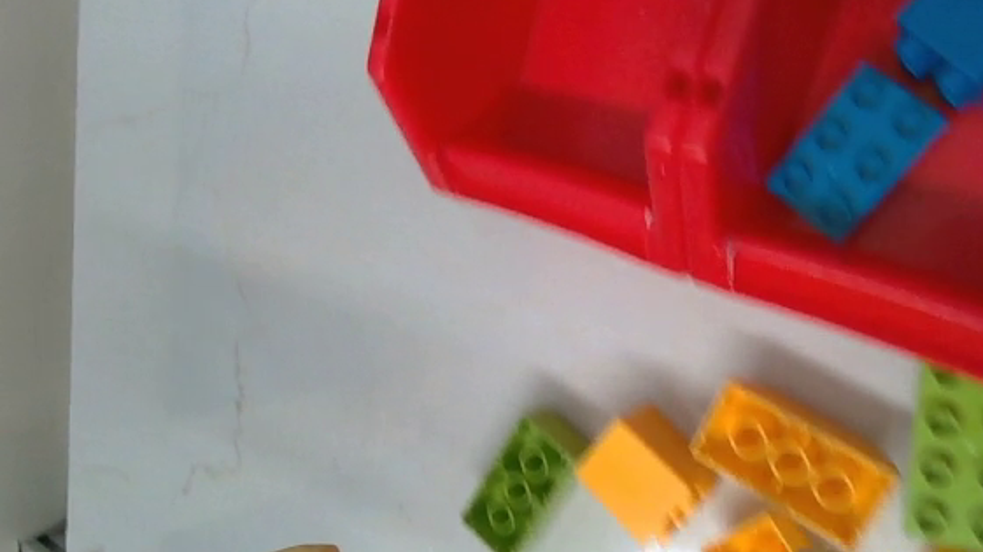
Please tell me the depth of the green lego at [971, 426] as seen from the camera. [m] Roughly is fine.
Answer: Roughly 0.21 metres.
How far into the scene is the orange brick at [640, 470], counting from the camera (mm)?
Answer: Roughly 257 millimetres.
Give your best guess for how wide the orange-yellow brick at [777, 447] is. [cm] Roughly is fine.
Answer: Roughly 3 centimetres.
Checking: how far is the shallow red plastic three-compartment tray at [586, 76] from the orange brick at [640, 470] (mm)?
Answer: Roughly 160 millimetres.
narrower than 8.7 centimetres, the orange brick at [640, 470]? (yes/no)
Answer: Yes.
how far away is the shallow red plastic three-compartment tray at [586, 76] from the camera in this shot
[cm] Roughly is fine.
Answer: Roughly 28 centimetres.
